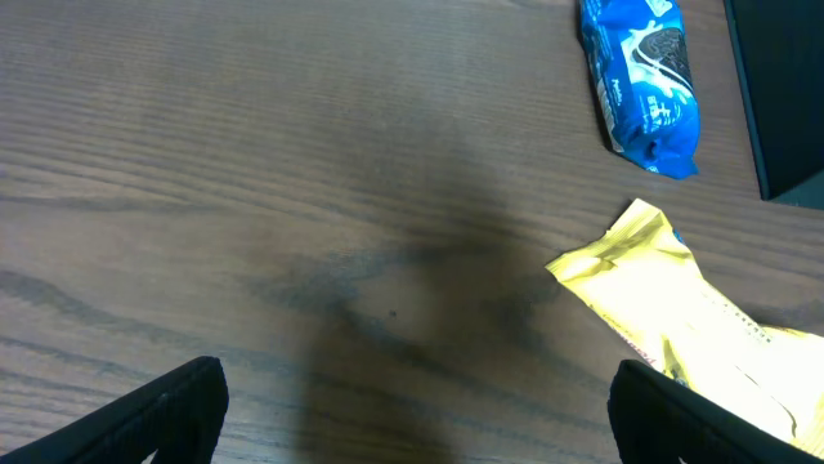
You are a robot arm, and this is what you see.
(1) Between saying the blue Oreo pack is on the photo's right and saying it is on the photo's left, which is accurate, the first or the second?
Solution: the first
(2) Is the yellow packet at (744, 362) inside a full-height crop that spans from the image's right edge to the gripper?
Solution: yes
